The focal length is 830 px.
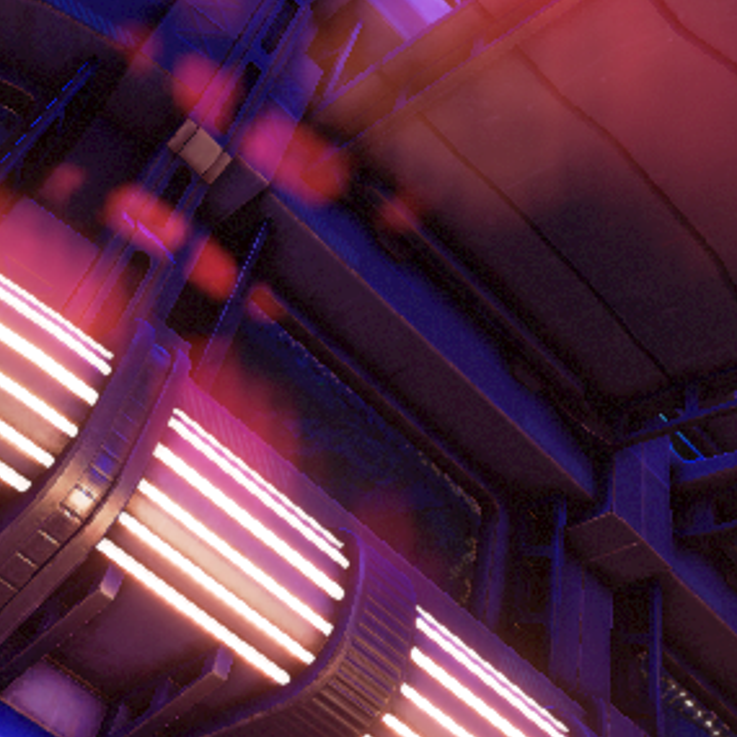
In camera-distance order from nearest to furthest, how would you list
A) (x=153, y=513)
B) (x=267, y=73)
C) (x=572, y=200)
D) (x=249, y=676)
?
1. (x=153, y=513)
2. (x=249, y=676)
3. (x=267, y=73)
4. (x=572, y=200)

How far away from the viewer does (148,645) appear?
4.01 metres

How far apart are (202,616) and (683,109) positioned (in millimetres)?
4402

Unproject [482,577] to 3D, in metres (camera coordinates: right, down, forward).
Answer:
(0.83, 1.59, 7.50)

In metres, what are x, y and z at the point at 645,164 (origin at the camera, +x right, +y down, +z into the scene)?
(1.91, -1.49, 6.15)

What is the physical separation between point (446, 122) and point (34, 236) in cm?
330

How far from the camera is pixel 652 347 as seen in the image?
24.7 feet

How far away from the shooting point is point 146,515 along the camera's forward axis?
358cm

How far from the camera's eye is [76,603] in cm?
363

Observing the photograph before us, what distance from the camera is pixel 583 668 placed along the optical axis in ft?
25.7

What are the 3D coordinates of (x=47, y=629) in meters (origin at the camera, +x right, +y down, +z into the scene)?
(-1.39, 1.10, 3.66)

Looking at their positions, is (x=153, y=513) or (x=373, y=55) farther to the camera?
(x=373, y=55)

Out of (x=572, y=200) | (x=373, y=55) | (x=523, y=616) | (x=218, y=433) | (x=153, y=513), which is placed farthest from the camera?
(x=373, y=55)

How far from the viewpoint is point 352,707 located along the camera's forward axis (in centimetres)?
417

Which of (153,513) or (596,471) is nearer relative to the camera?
(153,513)

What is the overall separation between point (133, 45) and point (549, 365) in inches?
172

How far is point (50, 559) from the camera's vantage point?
11.0 ft

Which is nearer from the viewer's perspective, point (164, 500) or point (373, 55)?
point (164, 500)

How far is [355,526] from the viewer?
18.6 feet

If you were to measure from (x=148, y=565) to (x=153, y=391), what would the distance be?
72 cm

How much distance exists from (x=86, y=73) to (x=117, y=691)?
3631mm

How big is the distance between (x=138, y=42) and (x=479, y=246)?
3.21 metres

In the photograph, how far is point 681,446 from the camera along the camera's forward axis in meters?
11.3
